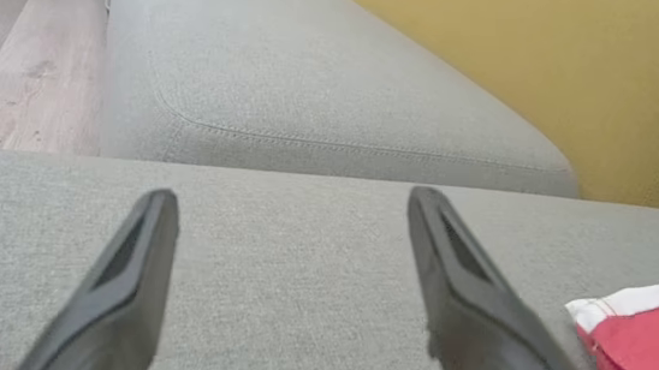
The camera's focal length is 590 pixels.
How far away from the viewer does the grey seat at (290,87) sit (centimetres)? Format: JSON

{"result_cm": 65.1}

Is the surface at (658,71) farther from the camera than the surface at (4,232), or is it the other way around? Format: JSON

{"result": "surface at (658,71)"}

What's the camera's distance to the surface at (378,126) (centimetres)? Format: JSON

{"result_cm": 65.5}

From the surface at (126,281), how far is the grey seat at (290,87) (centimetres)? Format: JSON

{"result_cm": 58.5}

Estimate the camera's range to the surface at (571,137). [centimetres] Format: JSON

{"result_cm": 84.0}

